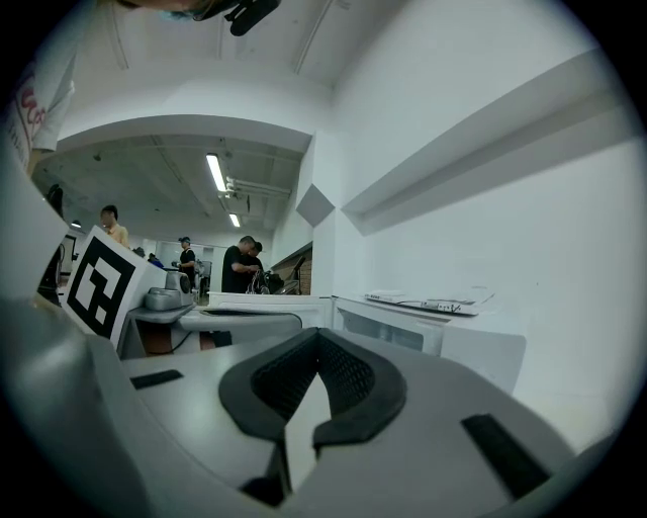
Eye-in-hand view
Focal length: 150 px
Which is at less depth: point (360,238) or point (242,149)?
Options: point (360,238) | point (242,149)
point (360,238)
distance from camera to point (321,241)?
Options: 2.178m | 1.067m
1.067m
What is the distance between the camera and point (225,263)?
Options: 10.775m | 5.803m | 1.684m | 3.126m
1.684m
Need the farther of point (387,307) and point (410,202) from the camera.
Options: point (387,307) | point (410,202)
point (410,202)
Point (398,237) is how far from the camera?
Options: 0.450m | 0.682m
0.682m
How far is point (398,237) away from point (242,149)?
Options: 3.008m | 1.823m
3.008m
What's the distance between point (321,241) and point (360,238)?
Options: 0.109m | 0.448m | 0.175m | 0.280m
0.280m
